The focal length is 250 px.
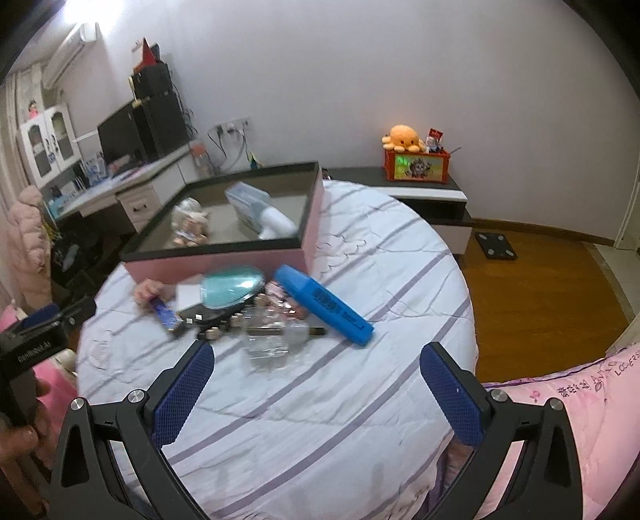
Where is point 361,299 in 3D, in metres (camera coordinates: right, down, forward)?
(0.046, 0.026, 0.245)

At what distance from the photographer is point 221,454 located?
0.15 m

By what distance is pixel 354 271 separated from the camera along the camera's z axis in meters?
0.28

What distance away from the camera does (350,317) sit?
21.2 cm

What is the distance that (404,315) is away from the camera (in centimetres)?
22.4

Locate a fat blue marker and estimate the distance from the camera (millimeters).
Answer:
(324,304), 215 millimeters

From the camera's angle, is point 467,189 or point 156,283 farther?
point 467,189

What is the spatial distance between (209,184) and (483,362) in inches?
44.50

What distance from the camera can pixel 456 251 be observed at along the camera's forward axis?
1.17 metres

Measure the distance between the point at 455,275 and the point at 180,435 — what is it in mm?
324

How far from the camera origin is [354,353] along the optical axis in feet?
0.67

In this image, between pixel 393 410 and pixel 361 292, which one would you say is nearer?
pixel 393 410

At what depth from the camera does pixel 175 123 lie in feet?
3.49

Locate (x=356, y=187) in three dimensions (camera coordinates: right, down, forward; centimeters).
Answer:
(7.5, -15.9, 42.9)

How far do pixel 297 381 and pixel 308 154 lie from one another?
1363 mm

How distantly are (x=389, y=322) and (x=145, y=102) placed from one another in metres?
1.46

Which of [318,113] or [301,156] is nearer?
[318,113]

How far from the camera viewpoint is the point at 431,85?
90.4 centimetres

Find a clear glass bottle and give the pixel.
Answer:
(276, 338)
